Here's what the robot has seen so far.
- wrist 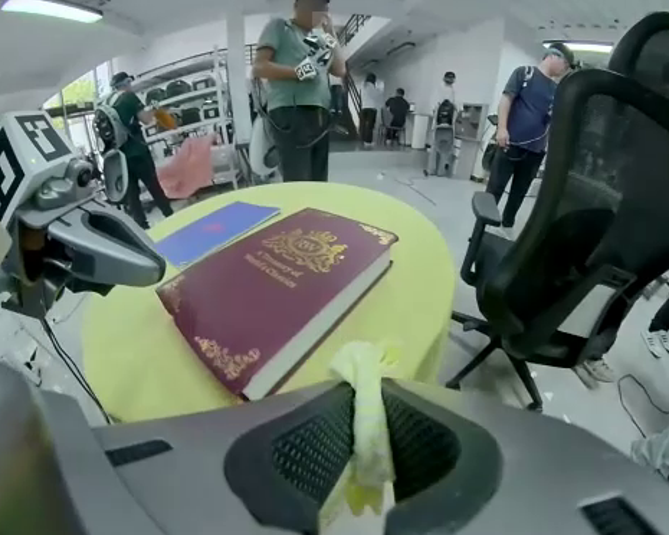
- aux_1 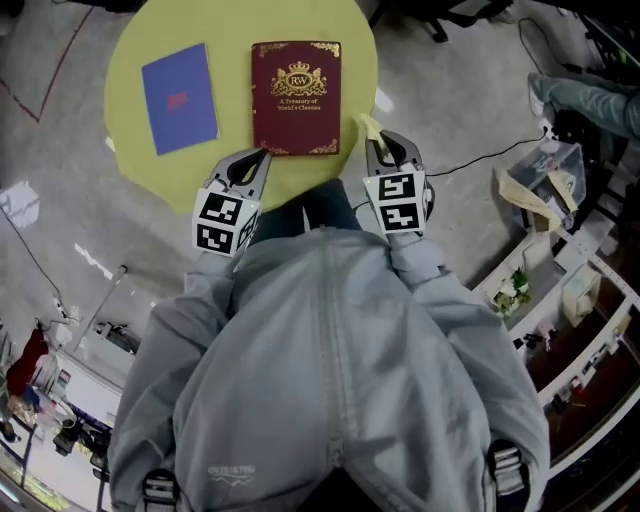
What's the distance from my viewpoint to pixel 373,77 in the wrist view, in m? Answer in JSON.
{"result_m": 3.72}
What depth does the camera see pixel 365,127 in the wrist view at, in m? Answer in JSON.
{"result_m": 4.39}
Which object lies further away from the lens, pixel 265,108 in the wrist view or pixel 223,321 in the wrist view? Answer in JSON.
{"result": "pixel 265,108 in the wrist view"}
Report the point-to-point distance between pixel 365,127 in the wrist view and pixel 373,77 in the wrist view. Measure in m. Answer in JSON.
{"result_m": 1.09}
